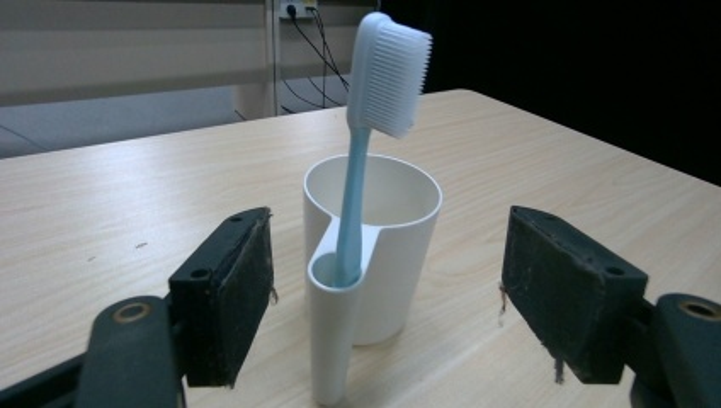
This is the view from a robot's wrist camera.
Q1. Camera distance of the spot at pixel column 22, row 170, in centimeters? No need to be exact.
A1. 35 cm

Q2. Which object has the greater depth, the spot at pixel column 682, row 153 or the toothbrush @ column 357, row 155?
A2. The spot at pixel column 682, row 153

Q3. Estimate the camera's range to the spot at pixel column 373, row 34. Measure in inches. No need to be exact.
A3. 3 in

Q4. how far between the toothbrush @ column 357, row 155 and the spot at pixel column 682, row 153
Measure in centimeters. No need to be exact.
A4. 106 cm

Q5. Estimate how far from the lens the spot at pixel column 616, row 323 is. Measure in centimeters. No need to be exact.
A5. 7 cm

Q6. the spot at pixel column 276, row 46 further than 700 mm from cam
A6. Yes

